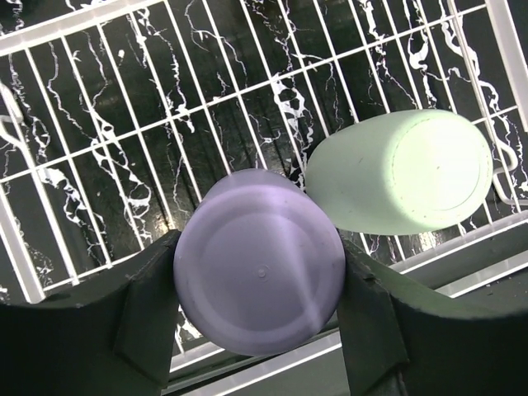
- distant one of the mauve cup @ column 259, row 256, the light green cup @ column 402, row 172: The light green cup.
- the mauve cup @ column 259, row 256 real width: 59mm.
